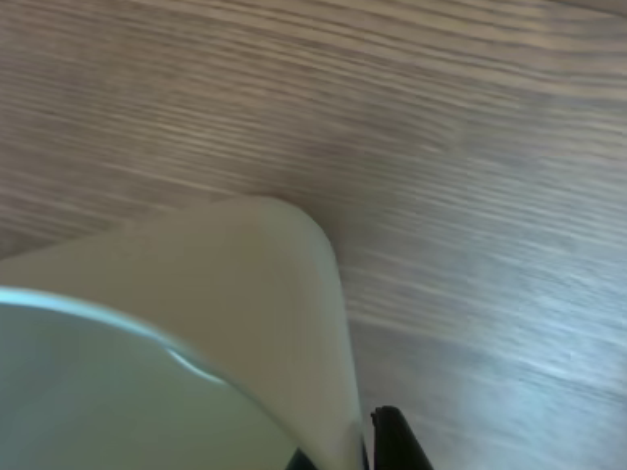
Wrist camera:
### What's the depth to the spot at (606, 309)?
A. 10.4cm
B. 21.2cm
B

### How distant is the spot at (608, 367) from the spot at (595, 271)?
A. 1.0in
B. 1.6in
B

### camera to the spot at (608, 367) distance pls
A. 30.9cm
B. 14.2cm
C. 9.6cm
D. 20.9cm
D

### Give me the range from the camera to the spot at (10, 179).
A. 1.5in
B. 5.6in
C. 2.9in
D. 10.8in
D

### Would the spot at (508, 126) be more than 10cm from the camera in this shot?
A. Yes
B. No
A

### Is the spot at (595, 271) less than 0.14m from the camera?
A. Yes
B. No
B

